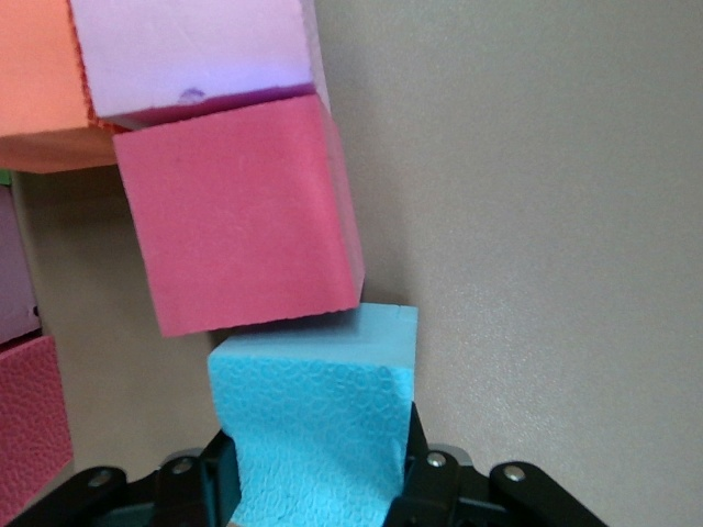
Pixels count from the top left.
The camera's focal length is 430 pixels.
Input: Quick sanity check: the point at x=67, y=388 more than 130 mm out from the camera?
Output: yes
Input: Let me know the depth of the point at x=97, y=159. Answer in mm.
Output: 165 mm
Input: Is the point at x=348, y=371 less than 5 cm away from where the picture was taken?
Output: no
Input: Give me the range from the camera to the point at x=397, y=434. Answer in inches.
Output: 4.6 in
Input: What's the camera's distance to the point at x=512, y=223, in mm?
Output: 174 mm
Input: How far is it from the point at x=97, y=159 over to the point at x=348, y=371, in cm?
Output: 13.1 cm
